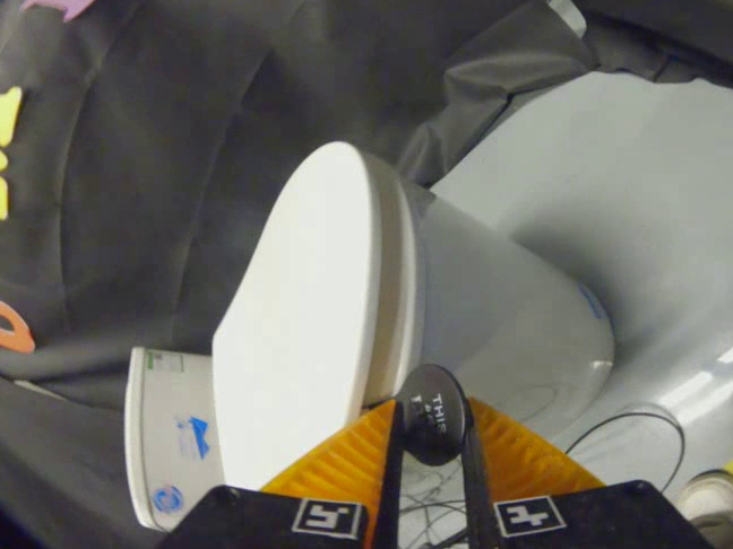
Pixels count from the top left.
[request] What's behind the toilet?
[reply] a dark fabric backdrop
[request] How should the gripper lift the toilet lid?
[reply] Hook it gently under the front rim and swing it up slowly around its hinge, without squeezing hard.
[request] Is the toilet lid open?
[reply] No, the lid is closed.
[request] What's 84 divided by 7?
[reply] 84 divided by 7 is 12.
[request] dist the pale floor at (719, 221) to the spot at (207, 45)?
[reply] About 103.1 cm
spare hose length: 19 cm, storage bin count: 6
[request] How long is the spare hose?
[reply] The spare hose is 19 cm long.
